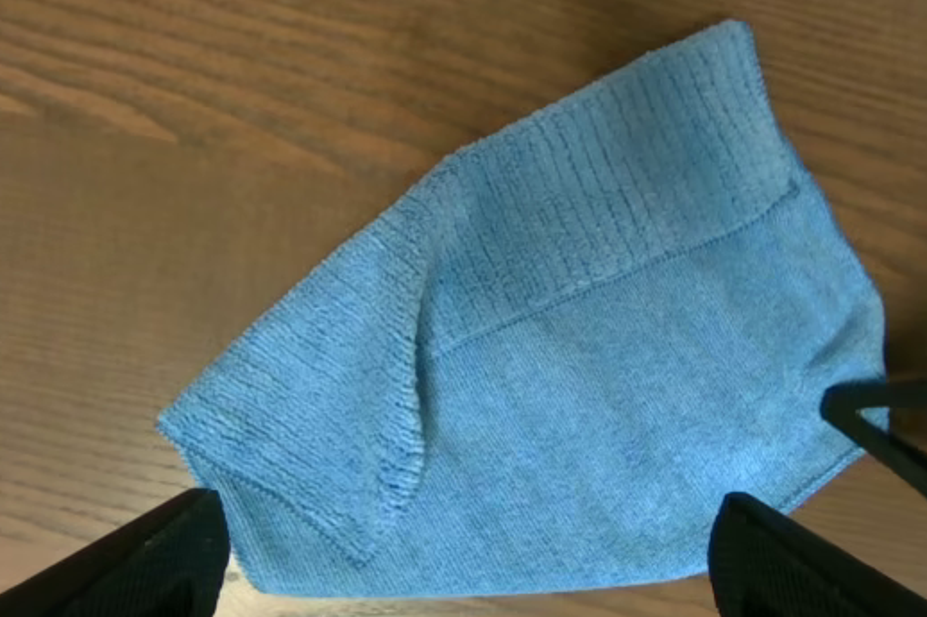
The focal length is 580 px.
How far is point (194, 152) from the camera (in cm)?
25.6
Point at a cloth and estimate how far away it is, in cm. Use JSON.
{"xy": [478, 428], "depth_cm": 25.9}
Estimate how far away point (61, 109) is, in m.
0.252
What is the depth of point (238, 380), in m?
0.250
